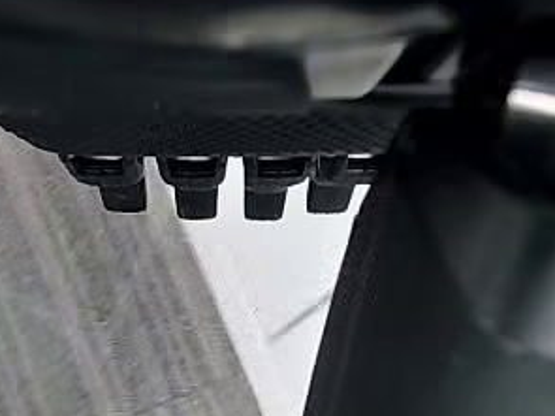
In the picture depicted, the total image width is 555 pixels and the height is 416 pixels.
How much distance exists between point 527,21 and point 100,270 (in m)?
0.603

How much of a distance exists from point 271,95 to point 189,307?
0.585 m

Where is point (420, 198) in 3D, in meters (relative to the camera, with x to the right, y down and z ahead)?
(0.012, -0.001, 0.052)

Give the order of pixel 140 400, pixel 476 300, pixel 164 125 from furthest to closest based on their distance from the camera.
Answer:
pixel 140 400, pixel 164 125, pixel 476 300

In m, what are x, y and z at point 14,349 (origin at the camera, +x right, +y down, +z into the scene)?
(-0.276, 0.145, 0.549)

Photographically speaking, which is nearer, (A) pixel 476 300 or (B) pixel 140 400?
(A) pixel 476 300

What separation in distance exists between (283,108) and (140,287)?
581mm

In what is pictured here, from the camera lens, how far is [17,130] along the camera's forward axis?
73 mm

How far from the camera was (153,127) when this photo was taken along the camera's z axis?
7.2 centimetres

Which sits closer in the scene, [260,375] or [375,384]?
[375,384]

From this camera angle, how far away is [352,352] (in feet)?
0.196

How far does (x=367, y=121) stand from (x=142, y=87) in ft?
0.085

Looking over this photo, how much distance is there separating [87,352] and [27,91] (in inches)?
22.21

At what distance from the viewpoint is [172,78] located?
2.38 inches

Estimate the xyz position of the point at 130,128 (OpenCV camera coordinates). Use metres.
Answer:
(-0.019, -0.010, 0.072)

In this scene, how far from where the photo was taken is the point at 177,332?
611mm

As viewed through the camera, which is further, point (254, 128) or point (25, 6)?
point (254, 128)

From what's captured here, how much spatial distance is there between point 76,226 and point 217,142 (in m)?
0.589

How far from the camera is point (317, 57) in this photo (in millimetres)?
59

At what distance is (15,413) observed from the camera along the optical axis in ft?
1.726

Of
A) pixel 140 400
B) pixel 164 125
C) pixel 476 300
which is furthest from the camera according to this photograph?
pixel 140 400

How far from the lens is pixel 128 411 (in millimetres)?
561

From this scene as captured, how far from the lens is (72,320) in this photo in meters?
0.580
